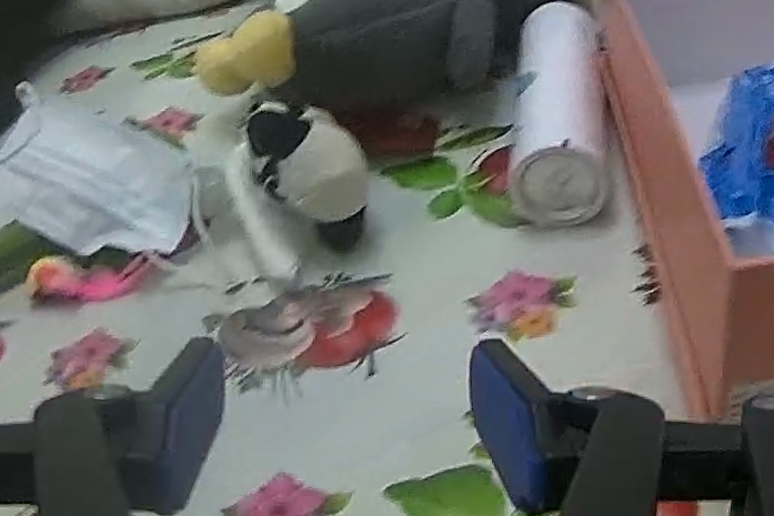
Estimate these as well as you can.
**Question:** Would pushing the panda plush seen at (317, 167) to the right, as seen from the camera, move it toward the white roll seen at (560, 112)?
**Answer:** yes

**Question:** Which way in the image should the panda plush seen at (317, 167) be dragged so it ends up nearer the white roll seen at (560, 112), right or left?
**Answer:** right

